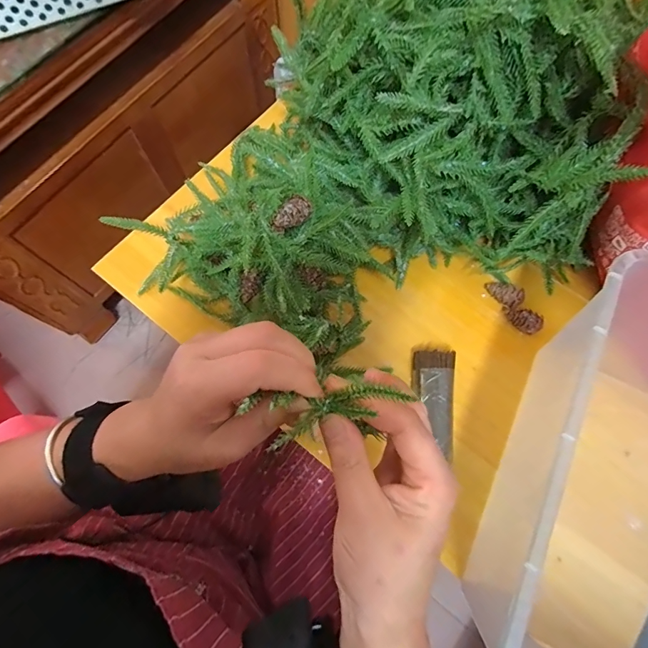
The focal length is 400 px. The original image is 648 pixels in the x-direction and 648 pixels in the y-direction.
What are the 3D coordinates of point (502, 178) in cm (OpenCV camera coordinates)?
(16.8, -13.7, 38.0)

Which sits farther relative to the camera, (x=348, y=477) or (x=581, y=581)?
(x=581, y=581)

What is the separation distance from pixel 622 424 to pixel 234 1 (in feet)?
2.869

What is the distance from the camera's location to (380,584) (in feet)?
0.595

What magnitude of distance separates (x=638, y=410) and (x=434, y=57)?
36.4 centimetres

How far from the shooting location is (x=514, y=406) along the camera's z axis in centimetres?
38.2

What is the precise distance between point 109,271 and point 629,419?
548 millimetres

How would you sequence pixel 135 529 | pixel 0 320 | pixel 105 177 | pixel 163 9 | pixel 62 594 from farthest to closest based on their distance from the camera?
pixel 0 320
pixel 105 177
pixel 163 9
pixel 135 529
pixel 62 594

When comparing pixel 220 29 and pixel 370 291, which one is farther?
pixel 220 29

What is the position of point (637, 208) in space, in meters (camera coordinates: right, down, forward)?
(0.243, -0.089, 0.312)

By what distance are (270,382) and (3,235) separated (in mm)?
638

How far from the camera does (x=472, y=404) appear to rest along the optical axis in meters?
0.385

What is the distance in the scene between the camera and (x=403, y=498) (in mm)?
195

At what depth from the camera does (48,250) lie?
68.5cm

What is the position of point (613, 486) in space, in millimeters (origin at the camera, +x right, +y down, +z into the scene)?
(263, 148, 366)

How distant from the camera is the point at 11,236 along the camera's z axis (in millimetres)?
612

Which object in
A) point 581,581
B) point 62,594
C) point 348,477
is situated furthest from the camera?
point 581,581

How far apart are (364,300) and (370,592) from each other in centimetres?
27.6

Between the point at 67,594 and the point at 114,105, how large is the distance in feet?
2.170

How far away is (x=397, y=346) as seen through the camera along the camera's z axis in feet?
1.327

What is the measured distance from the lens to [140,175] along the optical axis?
748 millimetres

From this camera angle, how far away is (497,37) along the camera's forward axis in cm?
29.8

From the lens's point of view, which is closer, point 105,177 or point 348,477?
point 348,477
